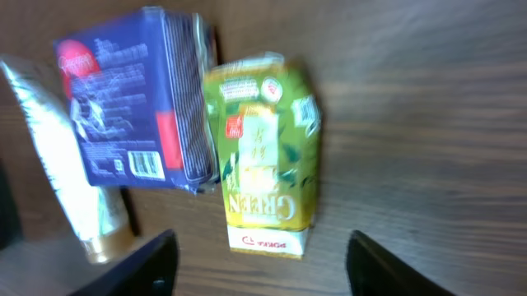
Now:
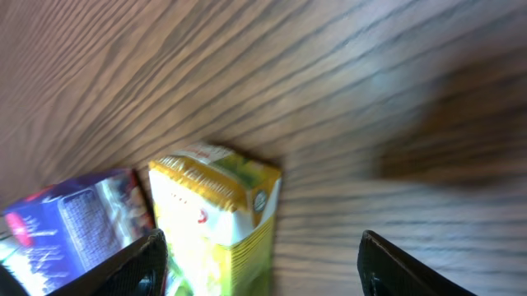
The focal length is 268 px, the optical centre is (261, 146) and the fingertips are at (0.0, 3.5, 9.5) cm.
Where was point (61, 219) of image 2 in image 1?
[160, 33]
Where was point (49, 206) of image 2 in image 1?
[150, 17]
